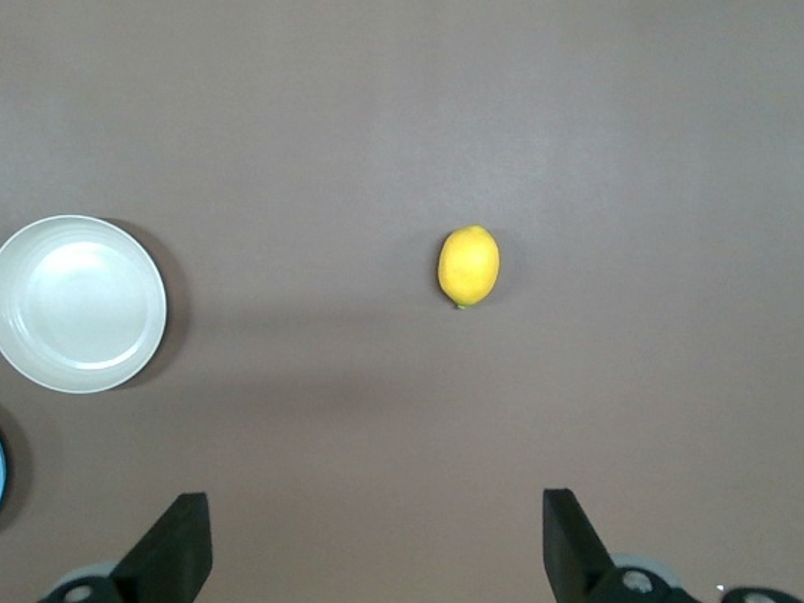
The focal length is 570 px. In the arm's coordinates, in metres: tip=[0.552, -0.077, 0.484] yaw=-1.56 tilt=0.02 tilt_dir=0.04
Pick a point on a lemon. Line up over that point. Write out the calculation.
Lemon: pixel (467, 264)
Spot straight below the gripper: (401, 304)
Offset right in the image ~ 0.071 m
Offset up in the image ~ 0.048 m
Image right, in the arm's axes = (cos(yaw), sin(yaw)) = (cos(-1.56), sin(-1.56)) = (0.011, -1.000)
Image up, in the arm's axes = (-sin(yaw), cos(yaw)) = (1.000, 0.011)
Move = offset right * image right + offset up * image up = 0.071 * (0.011, -1.000) + 0.048 * (1.000, 0.011) = (0.049, -0.070) m
Target = tip + move = (0.552, -0.077) + (0.049, -0.070) = (0.601, -0.147) m
Distance to move = sqrt(0.049**2 + (-0.070)**2) = 0.085 m
Lined up to begin with (within 0.02 m)? 0.085 >= 0.02, so no
